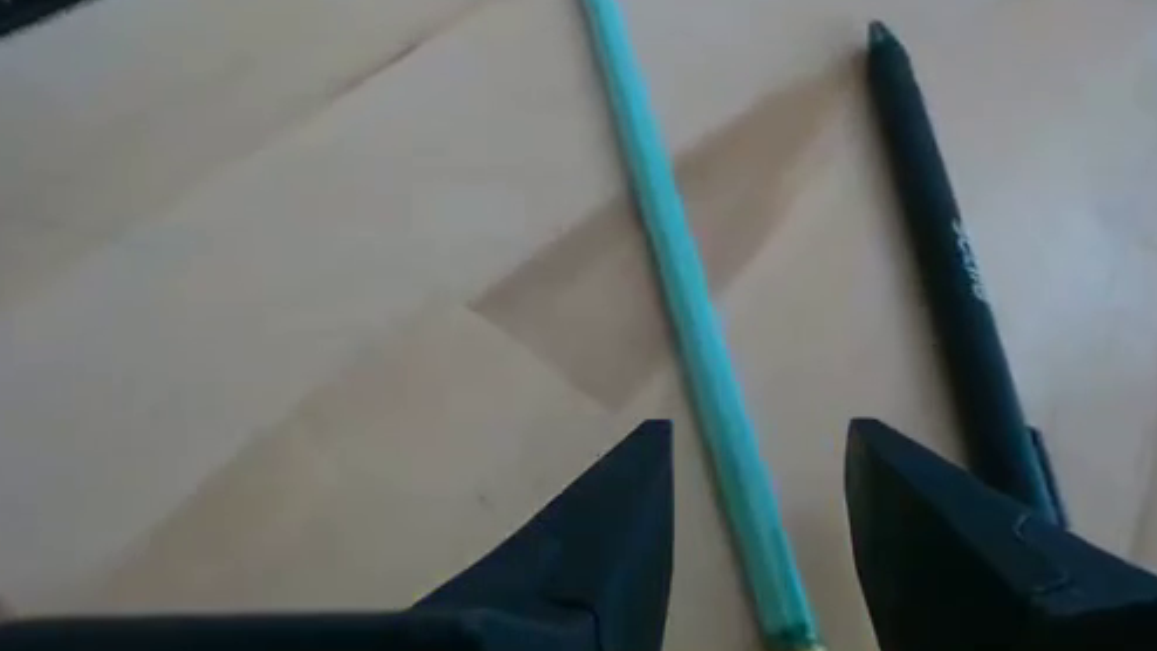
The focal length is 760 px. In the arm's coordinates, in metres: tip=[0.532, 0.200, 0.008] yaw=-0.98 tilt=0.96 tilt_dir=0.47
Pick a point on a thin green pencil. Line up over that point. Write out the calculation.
Thin green pencil: at (680, 303)
Going straight down, the gripper lands at: (754, 460)
Offset right in the image: about -0.012 m
Offset up in the image: about 0.026 m
Image right, in the arm's axes = (cos(yaw), sin(yaw)) = (cos(-0.98), sin(-0.98)) = (0.557, -0.830)
Image up, in the arm's axes = (-sin(yaw), cos(yaw)) = (0.830, 0.557)
Move = offset right * image right + offset up * image up = -0.012 * (0.557, -0.830) + 0.026 * (0.830, 0.557) = (0.015, 0.024) m
New position = tip + move = (0.532, 0.200) + (0.015, 0.024) = (0.547, 0.224) m
Distance to move = sqrt(0.015^2 + 0.024^2) = 0.028 m
Lined up to begin with (within 0.02 m)? 0.028 >= 0.02, so no
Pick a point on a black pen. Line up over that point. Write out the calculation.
Black pen: at (949, 272)
Going straight down, the gripper lands at: (754, 460)
Offset right in the image: about 0.037 m
Offset up in the image: about 0.038 m
Image right, in the arm's axes = (cos(yaw), sin(yaw)) = (cos(-0.98), sin(-0.98)) = (0.557, -0.830)
Image up, in the arm's axes = (-sin(yaw), cos(yaw)) = (0.830, 0.557)
Move = offset right * image right + offset up * image up = 0.037 * (0.557, -0.830) + 0.038 * (0.830, 0.557) = (0.052, -0.010) m
New position = tip + move = (0.532, 0.200) + (0.052, -0.010) = (0.584, 0.190) m
Distance to move = sqrt(0.052^2 + (-0.010)^2) = 0.053 m
Lined up to begin with (within 0.02 m)? 0.053 >= 0.02, so no
